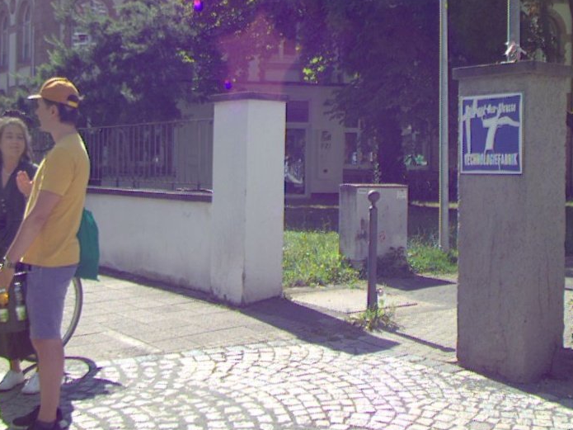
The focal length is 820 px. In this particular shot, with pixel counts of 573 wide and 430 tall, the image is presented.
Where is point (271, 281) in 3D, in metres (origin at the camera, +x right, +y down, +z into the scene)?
(-0.15, 0.60, 7.78)

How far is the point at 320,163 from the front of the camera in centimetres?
2723

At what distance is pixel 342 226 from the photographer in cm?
953

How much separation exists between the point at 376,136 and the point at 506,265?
12837 millimetres

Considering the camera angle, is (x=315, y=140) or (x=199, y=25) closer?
(x=199, y=25)

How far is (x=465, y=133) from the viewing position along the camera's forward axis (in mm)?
5547

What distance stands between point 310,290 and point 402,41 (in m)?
8.76

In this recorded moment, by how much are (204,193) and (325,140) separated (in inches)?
757

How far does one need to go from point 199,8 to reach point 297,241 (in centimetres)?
1190

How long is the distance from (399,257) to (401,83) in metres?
9.46

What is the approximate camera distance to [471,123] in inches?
217

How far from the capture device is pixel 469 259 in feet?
18.2

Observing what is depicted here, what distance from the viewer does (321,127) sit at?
27181 millimetres

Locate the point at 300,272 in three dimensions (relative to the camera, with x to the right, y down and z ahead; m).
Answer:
(0.14, 0.59, 8.75)

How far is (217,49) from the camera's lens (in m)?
22.7

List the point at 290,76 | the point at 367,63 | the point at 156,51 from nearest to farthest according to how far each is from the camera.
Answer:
the point at 367,63 → the point at 156,51 → the point at 290,76

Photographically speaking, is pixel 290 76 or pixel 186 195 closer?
pixel 186 195

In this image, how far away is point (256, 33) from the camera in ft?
77.1

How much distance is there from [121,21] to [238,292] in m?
16.5

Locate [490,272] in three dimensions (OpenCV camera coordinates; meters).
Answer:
(1.33, 0.36, 5.44)

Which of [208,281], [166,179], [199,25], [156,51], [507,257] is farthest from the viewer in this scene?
[156,51]

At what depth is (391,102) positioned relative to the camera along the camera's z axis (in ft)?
52.6

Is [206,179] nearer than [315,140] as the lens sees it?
Yes
